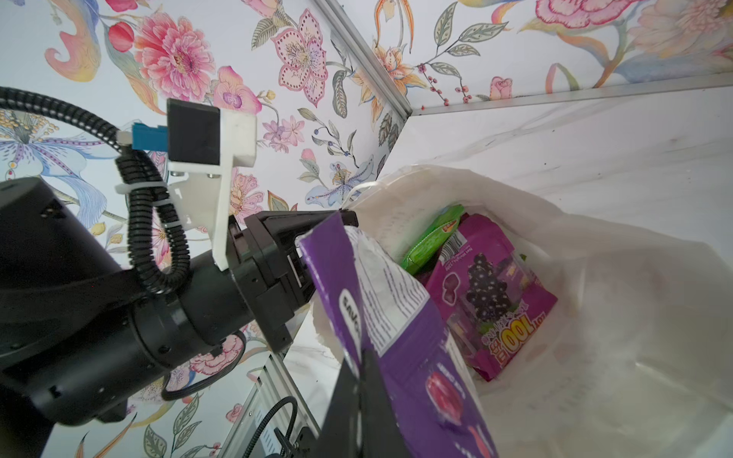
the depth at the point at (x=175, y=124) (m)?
Looks like 0.134 metres.

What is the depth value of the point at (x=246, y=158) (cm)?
I'd say 14.9 centimetres.

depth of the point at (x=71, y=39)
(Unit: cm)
38.1 centimetres or so.

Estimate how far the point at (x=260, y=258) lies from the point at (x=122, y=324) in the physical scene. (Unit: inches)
Estimated: 3.1 inches.

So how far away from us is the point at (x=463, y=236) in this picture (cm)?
31.1 centimetres from the camera.

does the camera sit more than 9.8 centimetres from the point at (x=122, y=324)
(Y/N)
Y

